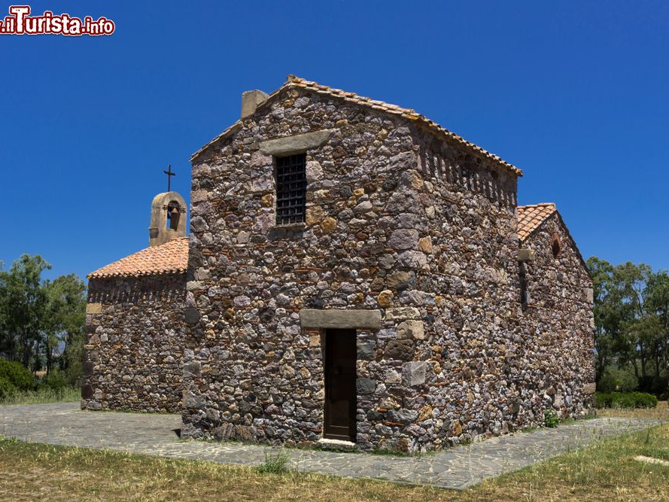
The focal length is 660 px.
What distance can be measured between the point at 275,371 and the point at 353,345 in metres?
1.59

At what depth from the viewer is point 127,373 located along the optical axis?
18736 mm

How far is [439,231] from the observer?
1161cm

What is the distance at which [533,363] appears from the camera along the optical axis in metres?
14.7

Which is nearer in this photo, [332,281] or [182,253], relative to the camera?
[332,281]

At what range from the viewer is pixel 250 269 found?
12.5 meters

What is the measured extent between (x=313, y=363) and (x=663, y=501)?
5.81 metres

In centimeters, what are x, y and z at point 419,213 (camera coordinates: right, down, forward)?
(142, -63, 1102)

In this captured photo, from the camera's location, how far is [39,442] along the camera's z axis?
1213 cm

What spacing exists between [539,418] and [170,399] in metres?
9.59

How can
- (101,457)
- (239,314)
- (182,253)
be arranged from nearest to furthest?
(101,457) → (239,314) → (182,253)

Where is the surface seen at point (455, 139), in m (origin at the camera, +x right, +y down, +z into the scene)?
(2.23, -2.05, 12.15)

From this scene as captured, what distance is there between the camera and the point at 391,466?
9.61 meters

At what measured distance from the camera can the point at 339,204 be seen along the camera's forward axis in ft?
38.2

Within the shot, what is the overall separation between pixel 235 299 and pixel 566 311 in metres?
8.67

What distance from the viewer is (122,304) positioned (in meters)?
19.2

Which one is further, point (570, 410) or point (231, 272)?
point (570, 410)

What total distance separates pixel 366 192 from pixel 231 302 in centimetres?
344

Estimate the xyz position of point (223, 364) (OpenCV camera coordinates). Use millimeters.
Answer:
(-2110, 2152, 12530)

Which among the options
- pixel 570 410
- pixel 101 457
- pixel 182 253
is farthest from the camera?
pixel 182 253

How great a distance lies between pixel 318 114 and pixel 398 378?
4.94 meters

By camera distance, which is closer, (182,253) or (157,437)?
(157,437)

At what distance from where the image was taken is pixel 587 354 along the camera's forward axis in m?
17.4
